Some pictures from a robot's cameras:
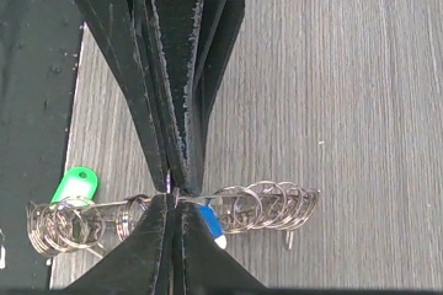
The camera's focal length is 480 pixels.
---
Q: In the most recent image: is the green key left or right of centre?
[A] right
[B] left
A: [B]
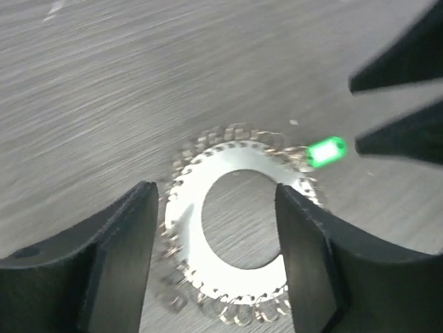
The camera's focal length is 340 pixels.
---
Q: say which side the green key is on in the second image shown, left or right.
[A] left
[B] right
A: [B]
